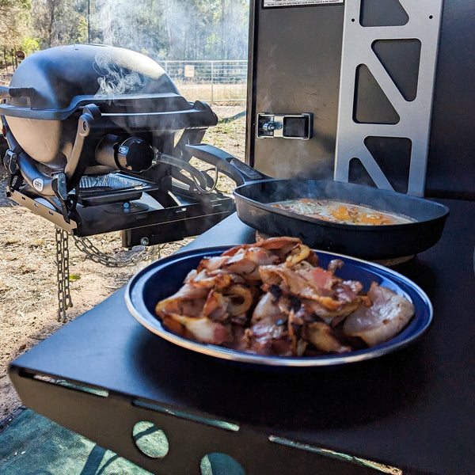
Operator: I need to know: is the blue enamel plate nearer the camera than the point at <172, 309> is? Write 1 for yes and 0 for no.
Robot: 0
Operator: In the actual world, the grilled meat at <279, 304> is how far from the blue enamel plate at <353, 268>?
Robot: 5 inches
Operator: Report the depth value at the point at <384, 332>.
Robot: 24 inches
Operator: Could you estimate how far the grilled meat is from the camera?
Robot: 24 inches
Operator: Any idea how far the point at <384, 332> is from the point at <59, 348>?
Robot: 10 inches
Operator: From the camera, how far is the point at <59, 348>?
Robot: 25 inches
